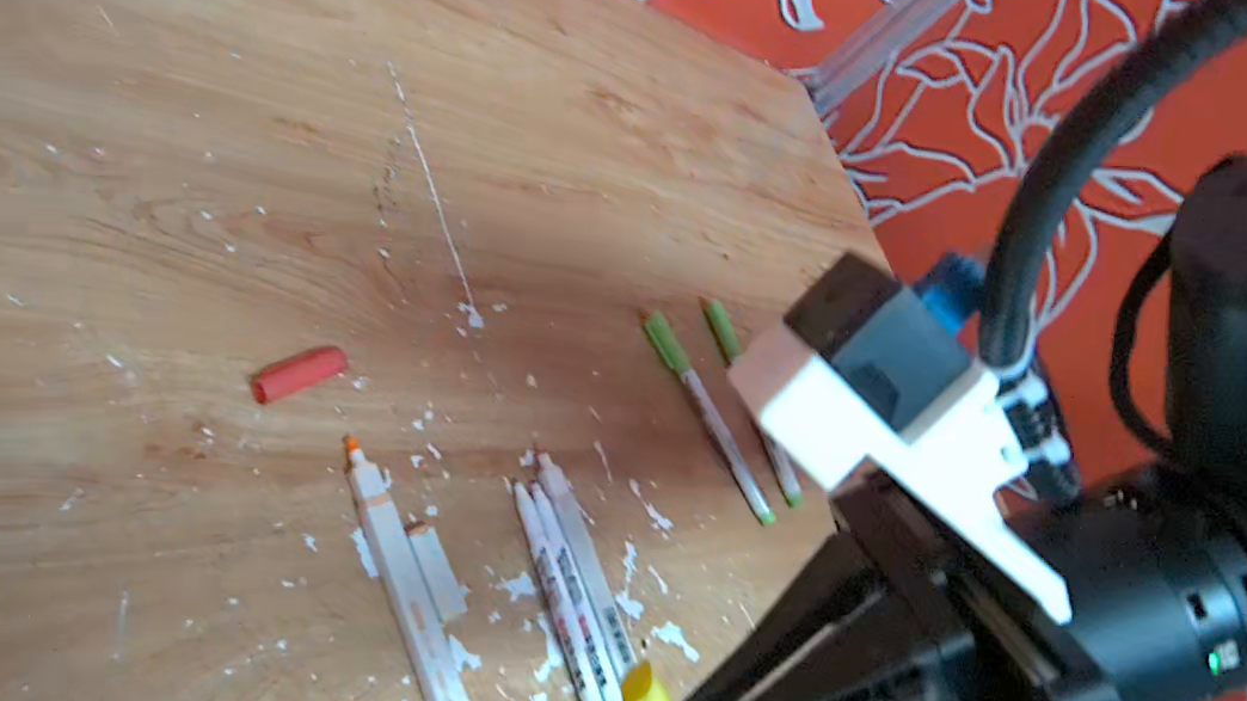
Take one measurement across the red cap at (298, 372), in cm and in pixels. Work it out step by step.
Actual size ~ 4.2 cm
Edge pixels: (253, 391), (344, 354)
Size in the image = sqrt((344 - 253)**2 + (391 - 354)**2) = 98 px
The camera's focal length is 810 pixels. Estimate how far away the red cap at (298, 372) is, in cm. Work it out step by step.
Distance = focal length * actual size / size in the image = 810 * 4.2 / 98 = 34.7 cm
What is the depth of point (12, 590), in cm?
25.5
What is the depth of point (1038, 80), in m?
0.810
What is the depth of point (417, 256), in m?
0.433
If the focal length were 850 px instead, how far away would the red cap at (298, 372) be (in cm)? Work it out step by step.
Distance = focal length * actual size / size in the image = 850 * 4.2 / 98 = 36.4 cm
